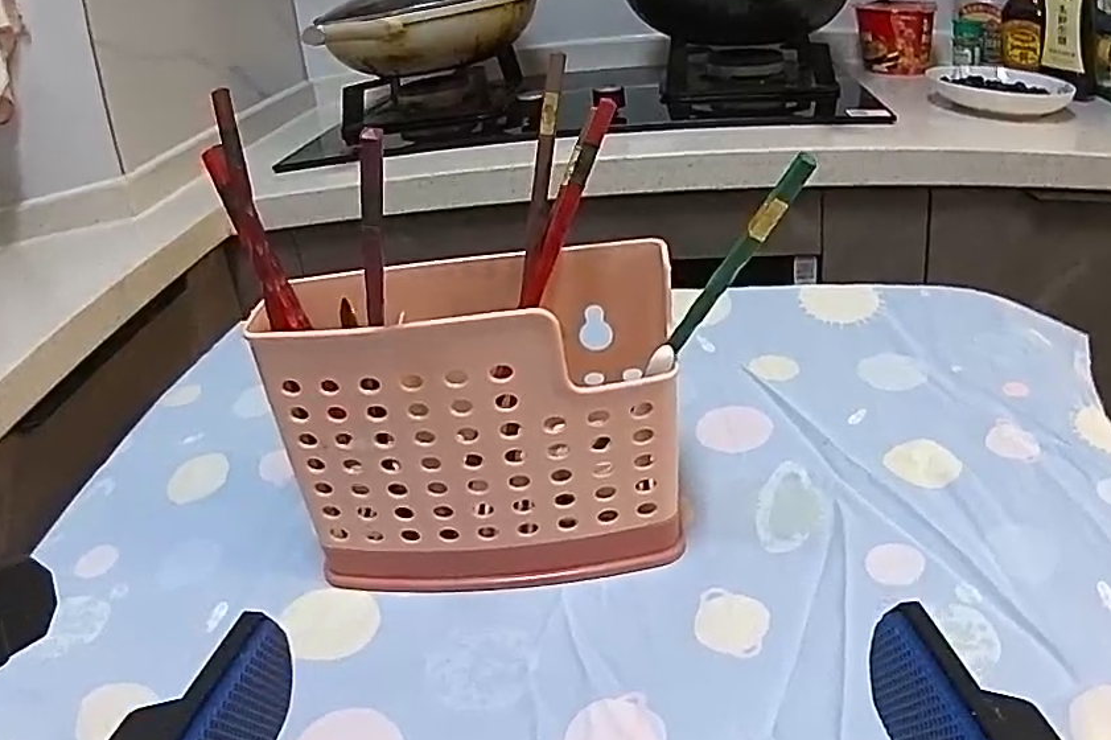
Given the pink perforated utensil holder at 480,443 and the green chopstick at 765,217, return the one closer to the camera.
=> The green chopstick, it seems.
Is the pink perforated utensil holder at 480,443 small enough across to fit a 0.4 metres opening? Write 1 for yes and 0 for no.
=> 1
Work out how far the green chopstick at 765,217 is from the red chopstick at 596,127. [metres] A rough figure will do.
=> About 0.09 metres, straight-line.
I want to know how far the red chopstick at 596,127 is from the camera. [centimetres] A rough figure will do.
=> Approximately 34 centimetres.
